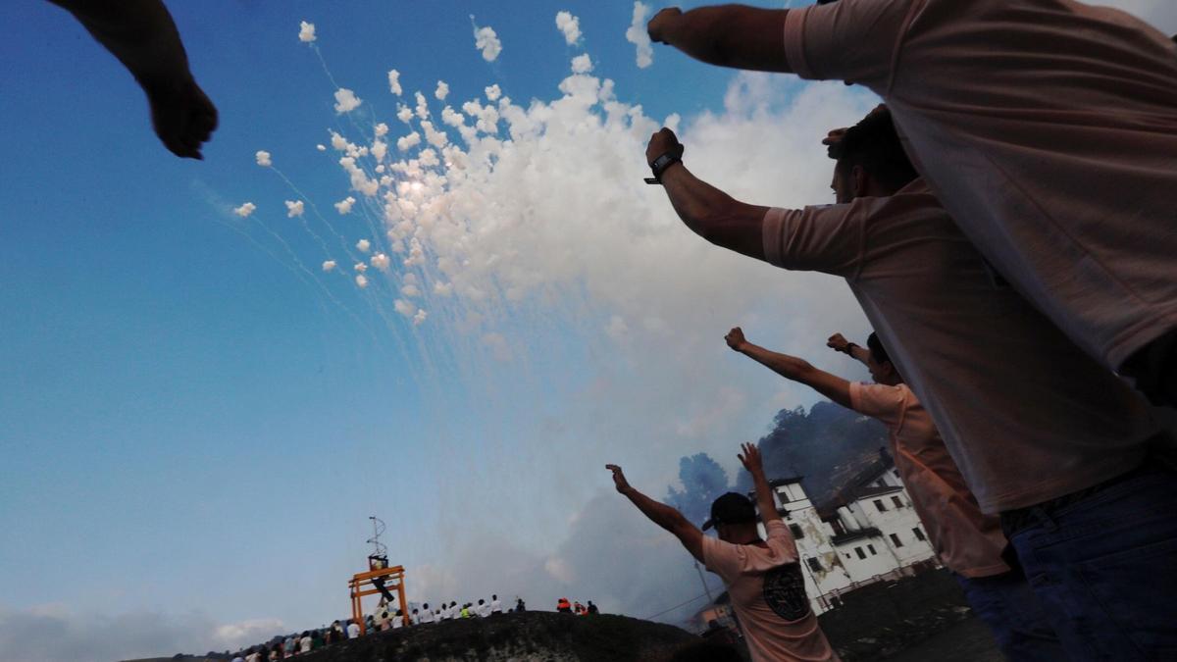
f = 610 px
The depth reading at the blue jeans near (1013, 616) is 1.7 m.
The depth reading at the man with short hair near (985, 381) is 1.1 m.
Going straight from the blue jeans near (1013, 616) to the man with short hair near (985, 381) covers 1.1 m.
